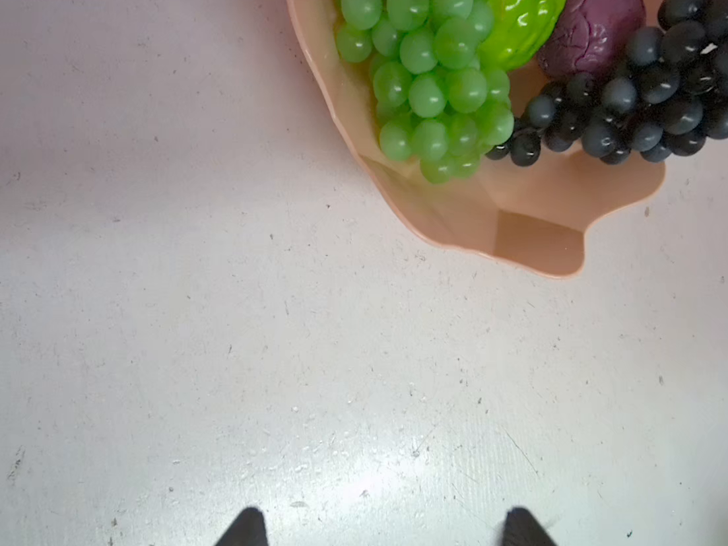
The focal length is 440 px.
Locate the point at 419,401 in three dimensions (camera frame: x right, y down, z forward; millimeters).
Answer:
(35, 75, 273)

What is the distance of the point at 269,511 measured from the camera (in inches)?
9.29

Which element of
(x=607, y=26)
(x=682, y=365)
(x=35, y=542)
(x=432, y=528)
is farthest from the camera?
(x=682, y=365)

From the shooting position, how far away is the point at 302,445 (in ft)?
0.798

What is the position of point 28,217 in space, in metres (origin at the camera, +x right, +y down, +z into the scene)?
(-0.143, -0.022, 0.196)

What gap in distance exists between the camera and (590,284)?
33.6cm

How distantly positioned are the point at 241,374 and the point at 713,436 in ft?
1.444

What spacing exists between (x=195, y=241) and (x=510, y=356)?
213 millimetres

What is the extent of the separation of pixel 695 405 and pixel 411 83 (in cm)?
39.0

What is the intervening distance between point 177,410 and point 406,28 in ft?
0.647

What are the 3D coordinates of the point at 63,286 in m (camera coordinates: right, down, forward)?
(-0.132, 0.006, 0.201)

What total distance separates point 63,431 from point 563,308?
31.1cm

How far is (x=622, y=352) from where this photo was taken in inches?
13.80

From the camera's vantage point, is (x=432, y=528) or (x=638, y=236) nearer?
(x=432, y=528)

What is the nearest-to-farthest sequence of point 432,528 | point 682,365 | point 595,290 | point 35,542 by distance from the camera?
point 35,542, point 432,528, point 595,290, point 682,365

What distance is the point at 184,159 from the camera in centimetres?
22.1

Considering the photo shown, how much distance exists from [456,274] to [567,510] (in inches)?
7.69

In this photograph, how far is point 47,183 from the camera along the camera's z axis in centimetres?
19.9

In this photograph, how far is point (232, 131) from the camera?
23.0 cm

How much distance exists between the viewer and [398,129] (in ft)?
0.697

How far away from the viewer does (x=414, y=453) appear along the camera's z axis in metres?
0.272

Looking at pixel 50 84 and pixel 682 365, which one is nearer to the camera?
pixel 50 84

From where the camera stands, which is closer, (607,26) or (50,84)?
(50,84)
